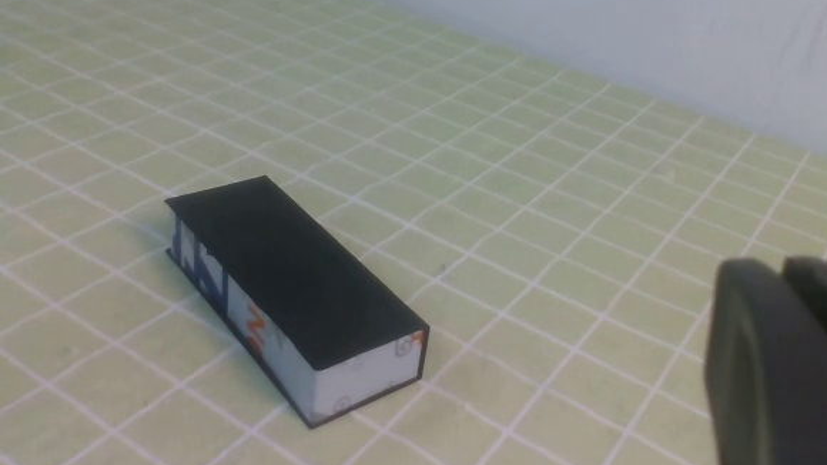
Does a 41 millimetres opening suffice to grasp the case @ column 293, row 285 across its width?
no
